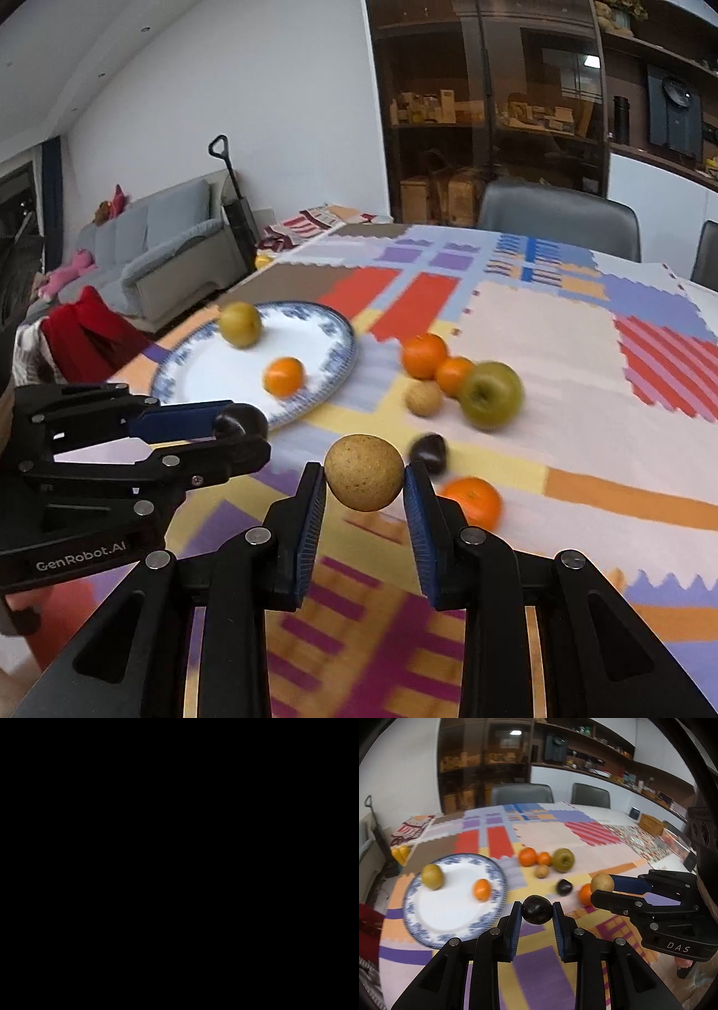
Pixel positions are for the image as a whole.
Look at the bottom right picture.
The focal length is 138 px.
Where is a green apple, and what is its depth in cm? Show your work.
Pixel: (563, 860)
Edge pixels: (557, 871), (568, 849)
Size in pixels = √((568 − 557)² + (871 − 849)²) = 25 px
True size ≈ 5.0 cm
Depth = focal length × true size ÷ size in pixels = 138 × 5.0 ÷ 25 = 27.6 cm
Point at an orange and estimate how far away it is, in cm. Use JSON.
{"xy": [585, 895], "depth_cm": 21.8}
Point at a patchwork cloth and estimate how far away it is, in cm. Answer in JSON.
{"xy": [549, 835], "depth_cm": 41.2}
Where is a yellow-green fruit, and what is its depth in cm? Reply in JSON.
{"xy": [432, 876], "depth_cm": 19.4}
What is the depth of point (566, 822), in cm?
50.7
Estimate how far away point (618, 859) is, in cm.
35.5
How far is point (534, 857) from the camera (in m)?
0.281
